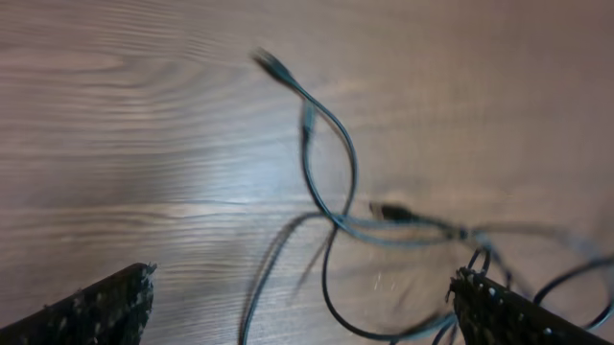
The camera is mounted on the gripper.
Input: Pixel (x=388, y=224) vs pixel (x=180, y=287): is the first one farther from the camera? Format: JSON
Output: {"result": true}
Input: From where this photo was taken, how far away is pixel (x=274, y=207)? [millimetres] Format: JSON
Output: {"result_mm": 288}
Input: distance from pixel (x=180, y=287) to pixel (x=388, y=224)? [millimetres] Format: JSON
Output: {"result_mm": 206}
Input: Next: pixel (x=438, y=59) or pixel (x=319, y=146), which is closer to the camera? Format: JSON
Output: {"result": "pixel (x=319, y=146)"}
Input: Please give distance of pixel (x=274, y=207) from pixel (x=319, y=146). [millimetres] Format: JSON
Output: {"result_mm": 76}
Input: So how far away from us is pixel (x=269, y=203) in this picture? [millimetres] Format: JSON
Output: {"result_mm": 287}
Input: Let me know the depth of pixel (x=477, y=110). [millimetres] Format: JSON
Output: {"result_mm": 390}
